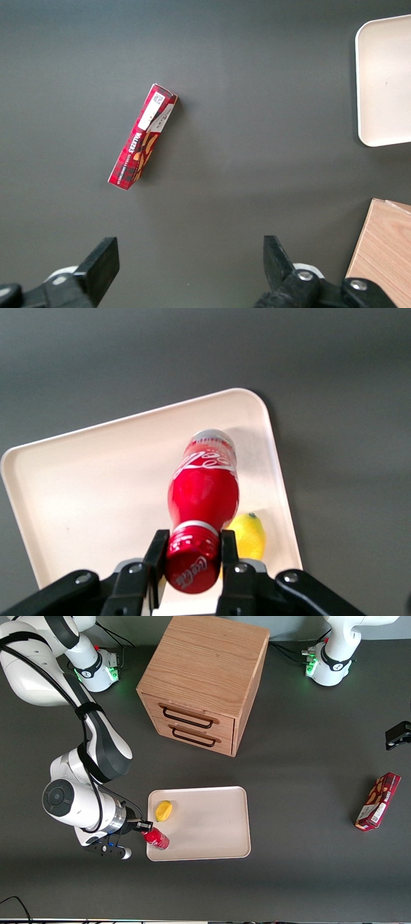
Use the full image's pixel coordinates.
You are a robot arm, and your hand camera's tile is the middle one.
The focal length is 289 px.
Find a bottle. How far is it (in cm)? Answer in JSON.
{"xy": [202, 496], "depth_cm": 16.0}
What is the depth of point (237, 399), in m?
0.317
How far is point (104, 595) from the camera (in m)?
0.085
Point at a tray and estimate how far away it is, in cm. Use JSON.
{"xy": [94, 485], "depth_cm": 37.2}
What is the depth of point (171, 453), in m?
0.343
